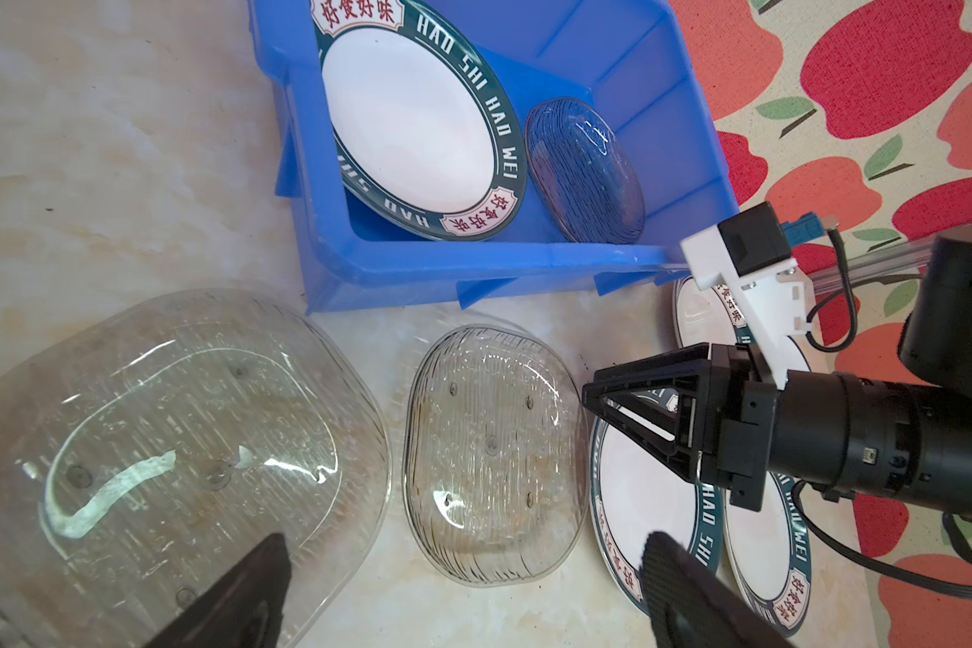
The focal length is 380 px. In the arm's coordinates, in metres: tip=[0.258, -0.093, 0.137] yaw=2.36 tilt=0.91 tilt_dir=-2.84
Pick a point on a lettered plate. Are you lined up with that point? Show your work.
Lettered plate: at (421, 111)
Going straight down, the gripper lands at: (335, 506)
Offset right in the image: about 0.032 m
Offset up in the image: about 0.246 m
Image right, in the arm's axes = (cos(yaw), sin(yaw)) = (cos(2.36), sin(2.36)) = (-0.710, 0.704)
Image up, in the arm's axes = (-sin(yaw), cos(yaw)) = (-0.704, -0.710)
Move = offset right * image right + offset up * image up = 0.032 * (-0.710, 0.704) + 0.246 * (-0.704, -0.710) = (-0.196, -0.152) m
Target = tip + move = (0.258, -0.093) + (-0.196, -0.152) = (0.062, -0.245) m
Length of the move = sqrt((-0.196)^2 + (-0.152)^2) = 0.248 m
Lined up (within 0.02 m)? 0.248 >= 0.02, so no
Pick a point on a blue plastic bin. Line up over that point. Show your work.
Blue plastic bin: at (602, 52)
Going straight down, the gripper lands at: (335, 506)
Offset right in the image: about 0.212 m
Offset up in the image: about 0.387 m
Image right, in the arm's axes = (cos(yaw), sin(yaw)) = (cos(2.36), sin(2.36)) = (-0.710, 0.704)
Image up, in the arm's axes = (-sin(yaw), cos(yaw)) = (-0.704, -0.710)
Move = offset right * image right + offset up * image up = 0.212 * (-0.710, 0.704) + 0.387 * (-0.704, -0.710) = (-0.423, -0.126) m
Target = tip + move = (0.258, -0.093) + (-0.423, -0.126) = (-0.165, -0.219) m
Length of the move = sqrt((-0.423)^2 + (-0.126)^2) = 0.441 m
Lined up before the move (within 0.02 m)? 0.441 >= 0.02, so no
